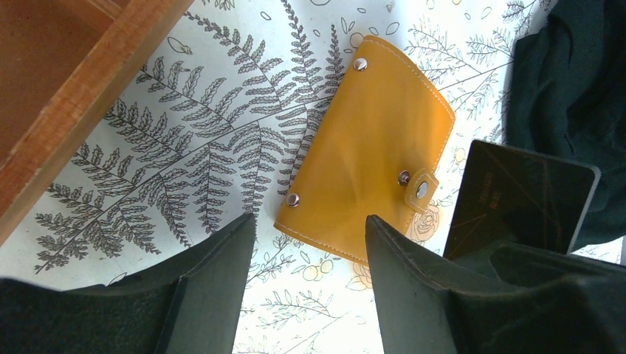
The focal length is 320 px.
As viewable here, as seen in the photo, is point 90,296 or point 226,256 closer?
point 90,296

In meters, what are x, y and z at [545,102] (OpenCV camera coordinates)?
(0.160, -0.054, 0.217)

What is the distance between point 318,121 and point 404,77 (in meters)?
0.05

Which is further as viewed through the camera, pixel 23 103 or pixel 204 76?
pixel 204 76

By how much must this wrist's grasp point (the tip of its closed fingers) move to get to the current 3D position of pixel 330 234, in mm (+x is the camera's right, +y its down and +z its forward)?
(10, 9, 9)

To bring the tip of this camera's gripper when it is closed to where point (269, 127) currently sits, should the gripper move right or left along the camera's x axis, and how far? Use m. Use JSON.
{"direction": "left", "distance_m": 0.019}

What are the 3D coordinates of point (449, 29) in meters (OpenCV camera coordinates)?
(0.081, -0.091, 0.190)

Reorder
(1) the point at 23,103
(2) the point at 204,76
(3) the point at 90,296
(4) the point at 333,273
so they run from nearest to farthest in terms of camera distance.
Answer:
1. (3) the point at 90,296
2. (1) the point at 23,103
3. (2) the point at 204,76
4. (4) the point at 333,273

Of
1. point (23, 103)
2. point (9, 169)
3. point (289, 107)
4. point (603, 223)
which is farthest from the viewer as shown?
point (603, 223)

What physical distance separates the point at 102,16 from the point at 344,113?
0.10 meters

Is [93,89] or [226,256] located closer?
[93,89]

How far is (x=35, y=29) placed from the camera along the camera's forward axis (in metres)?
0.10

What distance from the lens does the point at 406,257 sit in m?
0.09

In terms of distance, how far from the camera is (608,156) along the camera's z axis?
24.8cm

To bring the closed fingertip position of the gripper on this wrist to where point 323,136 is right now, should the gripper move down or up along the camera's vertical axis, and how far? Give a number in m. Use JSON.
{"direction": "up", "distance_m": 0.039}

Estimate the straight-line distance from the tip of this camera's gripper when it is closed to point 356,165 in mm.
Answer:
35

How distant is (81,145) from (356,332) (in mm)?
179

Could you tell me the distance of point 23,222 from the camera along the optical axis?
0.363 feet

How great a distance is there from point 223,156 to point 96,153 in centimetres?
4.7

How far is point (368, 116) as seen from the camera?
15.4cm

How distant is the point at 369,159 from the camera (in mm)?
159

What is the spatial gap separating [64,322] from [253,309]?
0.427 feet

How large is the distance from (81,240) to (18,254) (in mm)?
18

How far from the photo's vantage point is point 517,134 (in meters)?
0.23

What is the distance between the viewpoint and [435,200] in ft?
0.70

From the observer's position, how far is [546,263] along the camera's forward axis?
11.0cm

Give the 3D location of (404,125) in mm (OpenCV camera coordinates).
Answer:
(47, -29, 166)
